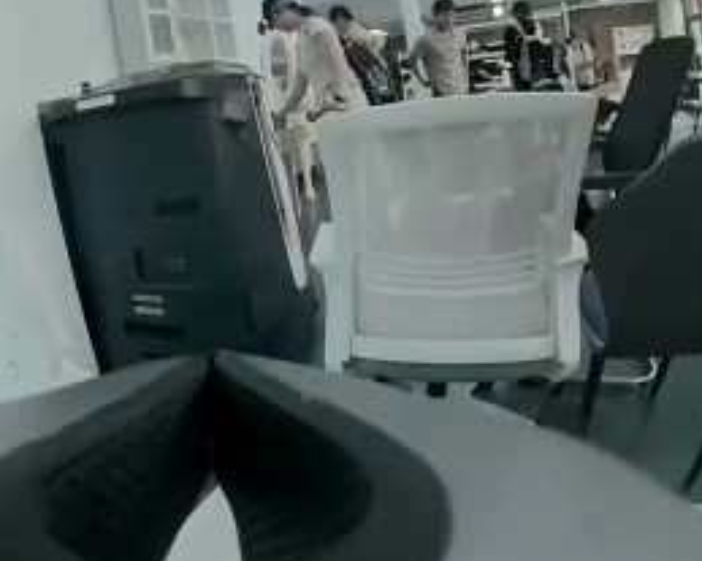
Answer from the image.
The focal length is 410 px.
Of pixel [272, 310] and pixel [191, 14], which has the smaller depth? pixel [272, 310]
So how far is pixel [215, 210] from pixel [234, 17]? A rough figure will do. Don't use digits. two hundred sixty centimetres
Less than 50 centimetres from the camera: is that where pixel [261, 315] is? Return a boolean. false
Between pixel [191, 14] and pixel [551, 280], what's the distance? A rough figure will do. Don't use digits. two hundred forty-six centimetres
